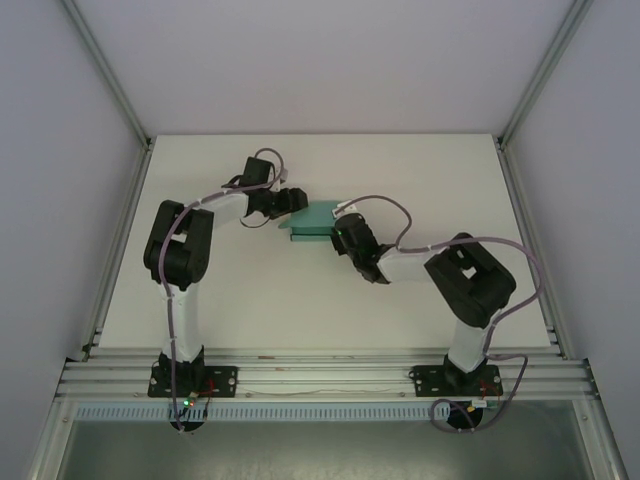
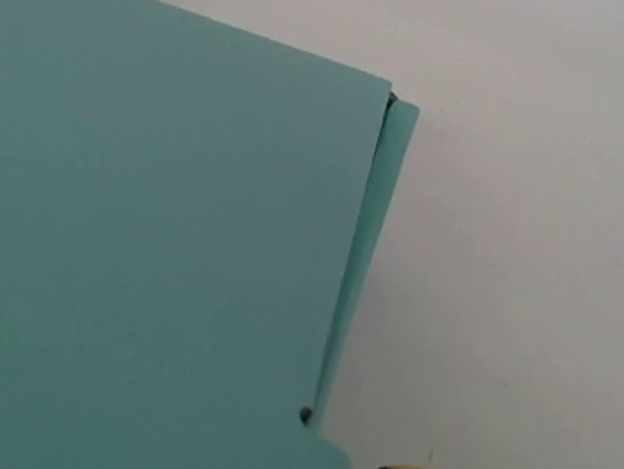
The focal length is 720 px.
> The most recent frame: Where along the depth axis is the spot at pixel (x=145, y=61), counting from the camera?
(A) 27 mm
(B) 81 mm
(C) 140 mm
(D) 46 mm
C
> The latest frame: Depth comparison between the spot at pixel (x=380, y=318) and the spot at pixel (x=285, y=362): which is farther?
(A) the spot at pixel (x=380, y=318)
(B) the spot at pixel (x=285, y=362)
A
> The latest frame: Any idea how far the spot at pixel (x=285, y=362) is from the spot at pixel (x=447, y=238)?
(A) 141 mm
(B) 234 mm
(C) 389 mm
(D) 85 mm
D
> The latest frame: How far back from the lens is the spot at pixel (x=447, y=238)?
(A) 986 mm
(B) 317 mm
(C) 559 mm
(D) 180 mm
D
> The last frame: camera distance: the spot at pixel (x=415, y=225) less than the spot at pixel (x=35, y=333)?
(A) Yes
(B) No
B
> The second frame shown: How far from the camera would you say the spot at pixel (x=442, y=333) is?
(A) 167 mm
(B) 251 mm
A
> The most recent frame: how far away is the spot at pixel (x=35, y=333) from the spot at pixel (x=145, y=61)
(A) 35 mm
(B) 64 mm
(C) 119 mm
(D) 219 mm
B
